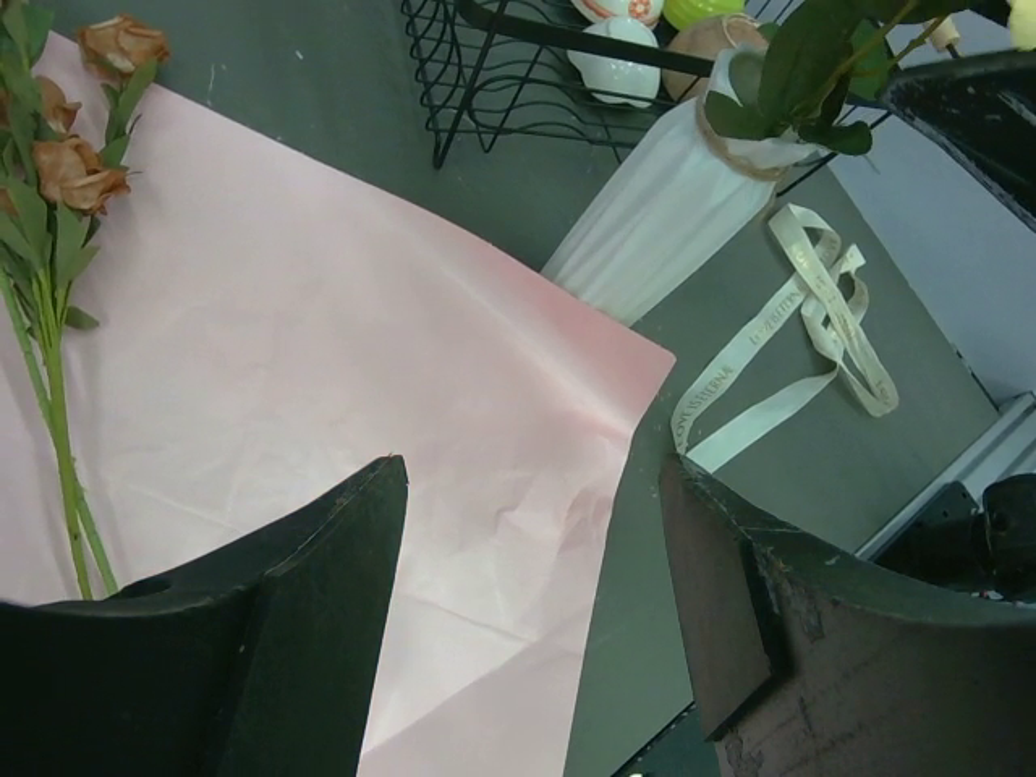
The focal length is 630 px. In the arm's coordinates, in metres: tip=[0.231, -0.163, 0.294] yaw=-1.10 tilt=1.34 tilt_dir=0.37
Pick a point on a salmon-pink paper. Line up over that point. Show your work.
Salmon-pink paper: pixel (303, 327)
Spot straight below the gripper: (366, 605)
Error right in the image ≈ -0.063 m
Error up in the image ≈ 0.177 m
Image right, in the arm's axes = (cos(yaw), sin(yaw)) = (cos(-1.10), sin(-1.10)) = (0.454, -0.891)
Image up, in the arm's axes = (-sin(yaw), cos(yaw)) = (0.891, 0.454)
Move = error right × image right + error up × image up = -0.063 × (0.454, -0.891) + 0.177 × (0.891, 0.454) = (0.129, 0.136) m
Target = tip + move = (0.231, -0.163) + (0.129, 0.136) = (0.360, -0.027) m
Distance to move = √(0.129² + 0.136²) = 0.187 m
Lined up to begin with (within 0.02 m)? 0.187 ≥ 0.02, so no
